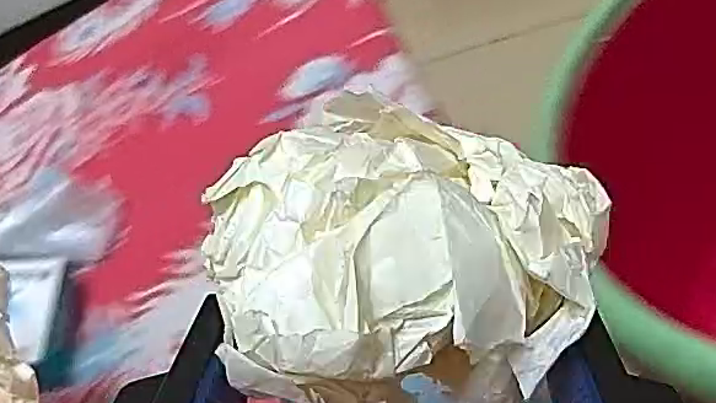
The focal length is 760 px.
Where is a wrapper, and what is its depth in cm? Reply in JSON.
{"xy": [377, 245], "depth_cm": 9.6}
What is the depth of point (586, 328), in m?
0.099
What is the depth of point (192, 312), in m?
0.256
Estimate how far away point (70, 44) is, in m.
0.461
